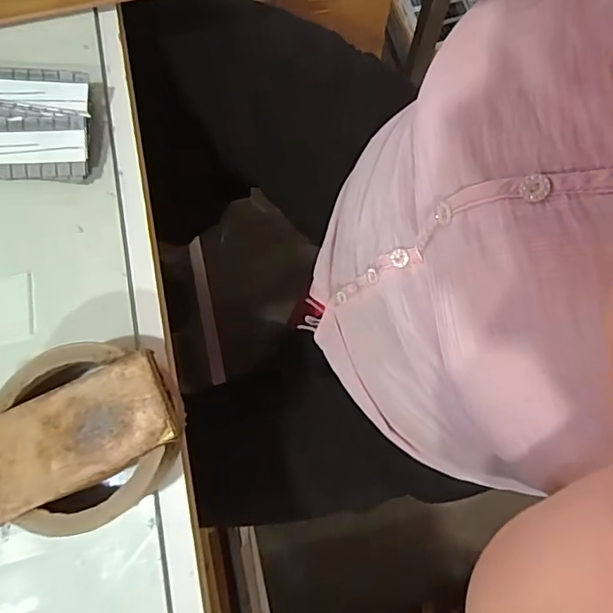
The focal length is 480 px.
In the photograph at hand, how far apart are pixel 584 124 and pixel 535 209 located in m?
0.04

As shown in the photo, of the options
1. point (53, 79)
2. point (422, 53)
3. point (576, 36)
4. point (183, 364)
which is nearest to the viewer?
point (576, 36)

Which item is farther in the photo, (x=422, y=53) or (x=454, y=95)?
(x=422, y=53)

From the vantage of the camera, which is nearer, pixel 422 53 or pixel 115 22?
pixel 115 22

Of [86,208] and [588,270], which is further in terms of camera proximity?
[86,208]

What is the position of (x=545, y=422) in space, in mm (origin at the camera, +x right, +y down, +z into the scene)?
(102, 48, 203)

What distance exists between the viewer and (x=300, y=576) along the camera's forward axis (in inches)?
41.37

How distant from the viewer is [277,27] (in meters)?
0.42

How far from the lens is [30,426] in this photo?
10.75 inches

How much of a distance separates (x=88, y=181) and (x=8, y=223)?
5.7 cm

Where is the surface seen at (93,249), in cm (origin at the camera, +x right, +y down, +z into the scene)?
(-14.2, -4.2, 33.2)

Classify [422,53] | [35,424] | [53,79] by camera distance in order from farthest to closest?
[422,53]
[53,79]
[35,424]

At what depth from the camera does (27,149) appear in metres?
0.33

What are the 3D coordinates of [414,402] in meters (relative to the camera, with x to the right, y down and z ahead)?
(0.084, 0.071, 0.372)

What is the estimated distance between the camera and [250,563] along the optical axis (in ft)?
2.48

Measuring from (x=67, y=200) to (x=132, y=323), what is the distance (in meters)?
0.10

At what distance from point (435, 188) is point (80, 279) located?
9.33 inches

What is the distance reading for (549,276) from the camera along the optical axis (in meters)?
0.19

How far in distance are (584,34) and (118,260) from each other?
0.967 ft

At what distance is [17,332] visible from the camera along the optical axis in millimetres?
324

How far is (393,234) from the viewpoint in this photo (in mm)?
316

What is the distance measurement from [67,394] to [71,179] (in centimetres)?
15.0

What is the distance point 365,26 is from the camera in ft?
2.40
